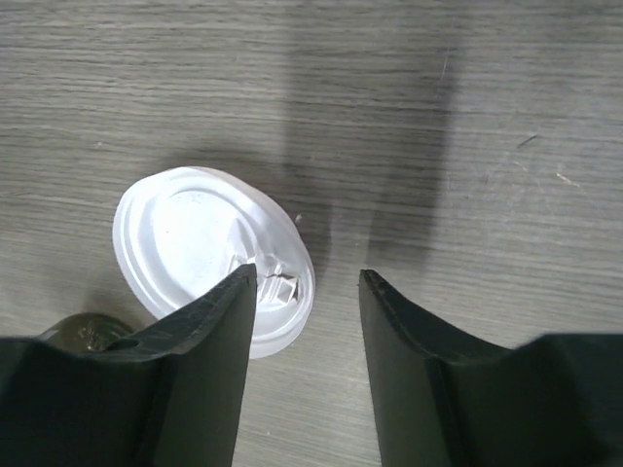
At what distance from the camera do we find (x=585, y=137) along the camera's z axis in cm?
11.7

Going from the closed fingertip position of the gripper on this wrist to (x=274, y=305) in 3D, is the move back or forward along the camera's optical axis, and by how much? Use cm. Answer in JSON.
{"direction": "forward", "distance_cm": 2.1}

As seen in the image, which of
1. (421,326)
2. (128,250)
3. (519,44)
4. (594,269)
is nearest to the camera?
(421,326)

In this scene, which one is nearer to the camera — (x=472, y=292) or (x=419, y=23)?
(x=419, y=23)

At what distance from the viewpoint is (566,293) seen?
14.3cm

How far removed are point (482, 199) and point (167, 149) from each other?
124 millimetres

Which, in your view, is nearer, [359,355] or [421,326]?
[421,326]

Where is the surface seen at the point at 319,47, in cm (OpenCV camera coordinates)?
(0.2, -6.1, 12.4)

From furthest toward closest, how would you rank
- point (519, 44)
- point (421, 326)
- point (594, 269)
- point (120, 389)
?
point (594, 269) → point (519, 44) → point (421, 326) → point (120, 389)

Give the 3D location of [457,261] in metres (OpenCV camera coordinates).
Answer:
(0.056, 0.011, 0.148)

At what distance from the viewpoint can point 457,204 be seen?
13.7 cm

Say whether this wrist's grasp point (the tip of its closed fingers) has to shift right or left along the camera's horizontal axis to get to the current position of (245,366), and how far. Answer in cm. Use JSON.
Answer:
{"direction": "left", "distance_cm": 1.9}

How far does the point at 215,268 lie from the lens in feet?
0.574

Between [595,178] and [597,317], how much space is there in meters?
0.058

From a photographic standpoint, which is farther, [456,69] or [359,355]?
[359,355]

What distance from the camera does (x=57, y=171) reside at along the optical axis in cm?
17.9

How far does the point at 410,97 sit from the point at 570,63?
4.6 centimetres

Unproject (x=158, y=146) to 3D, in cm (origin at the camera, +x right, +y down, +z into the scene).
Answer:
(-6.4, -3.6, 15.8)

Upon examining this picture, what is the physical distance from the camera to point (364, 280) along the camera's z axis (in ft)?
0.427

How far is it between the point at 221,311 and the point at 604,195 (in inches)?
4.95

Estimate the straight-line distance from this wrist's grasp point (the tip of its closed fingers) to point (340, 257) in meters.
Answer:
0.020

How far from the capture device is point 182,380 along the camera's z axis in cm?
6.5

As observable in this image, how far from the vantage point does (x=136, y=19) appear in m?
0.135

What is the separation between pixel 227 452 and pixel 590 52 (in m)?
0.149

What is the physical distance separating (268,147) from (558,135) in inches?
3.86

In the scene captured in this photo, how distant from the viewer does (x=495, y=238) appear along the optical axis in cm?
14.0

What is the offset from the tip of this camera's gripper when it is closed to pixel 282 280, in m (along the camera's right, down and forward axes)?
(-0.010, 0.002, 0.013)
